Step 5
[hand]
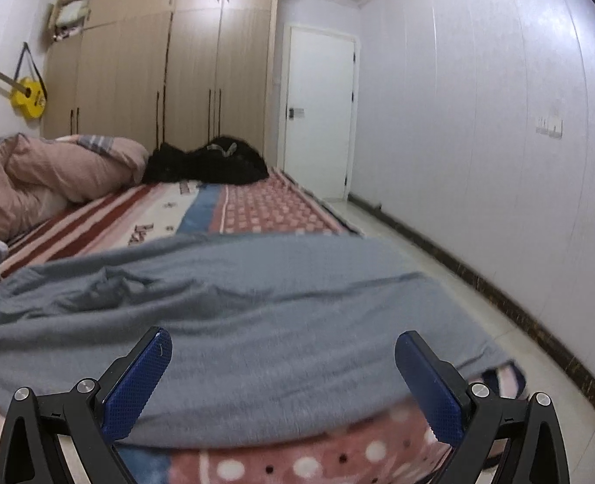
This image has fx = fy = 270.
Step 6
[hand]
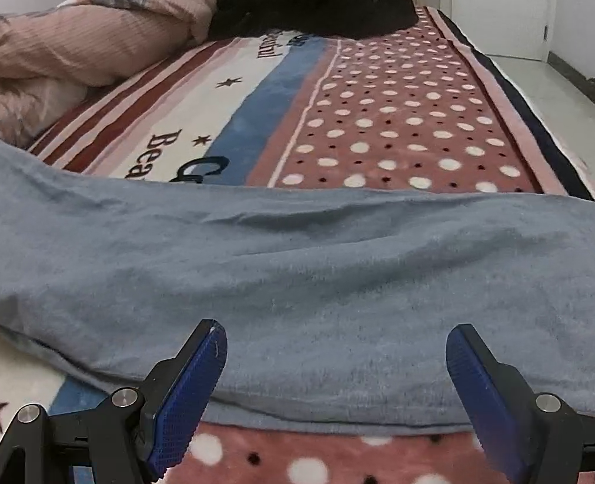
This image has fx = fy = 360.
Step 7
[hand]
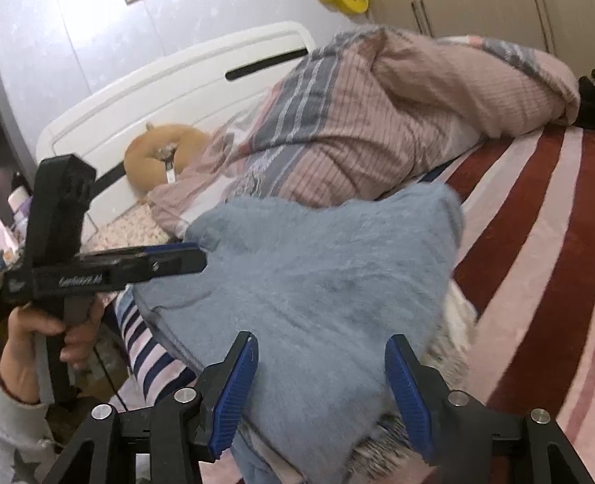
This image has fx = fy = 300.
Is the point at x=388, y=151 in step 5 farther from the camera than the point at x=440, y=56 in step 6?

yes

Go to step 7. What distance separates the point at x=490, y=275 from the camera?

approx. 12.7 inches

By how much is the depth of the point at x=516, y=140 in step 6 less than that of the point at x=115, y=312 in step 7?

14.8 inches

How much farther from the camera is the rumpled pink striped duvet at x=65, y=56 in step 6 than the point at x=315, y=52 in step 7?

5.0 inches

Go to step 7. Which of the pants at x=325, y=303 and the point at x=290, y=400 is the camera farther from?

the pants at x=325, y=303

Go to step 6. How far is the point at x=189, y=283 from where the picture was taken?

approx. 9.0 inches

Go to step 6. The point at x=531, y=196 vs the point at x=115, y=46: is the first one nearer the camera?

yes

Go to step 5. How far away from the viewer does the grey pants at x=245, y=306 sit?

approx. 12.0 inches

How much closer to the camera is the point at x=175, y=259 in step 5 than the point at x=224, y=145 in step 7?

14.2 inches

